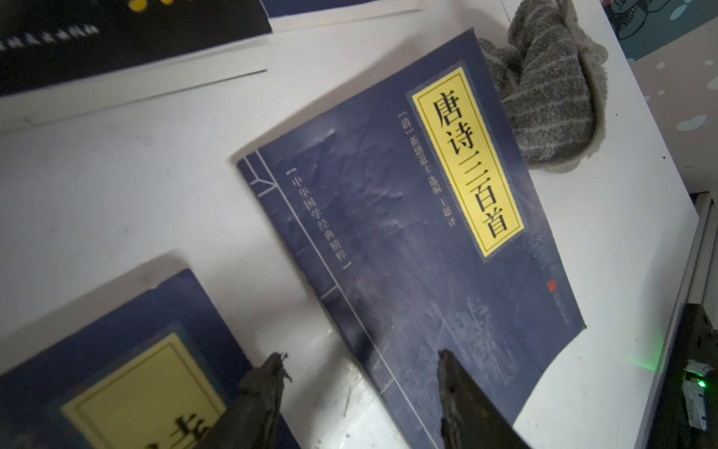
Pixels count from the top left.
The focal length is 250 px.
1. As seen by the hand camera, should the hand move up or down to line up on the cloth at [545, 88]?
Up
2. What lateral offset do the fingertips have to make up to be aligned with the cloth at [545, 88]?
0.121 meters right
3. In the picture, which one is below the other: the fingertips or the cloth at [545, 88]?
The fingertips
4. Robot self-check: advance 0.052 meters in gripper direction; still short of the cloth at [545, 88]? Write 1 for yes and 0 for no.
1
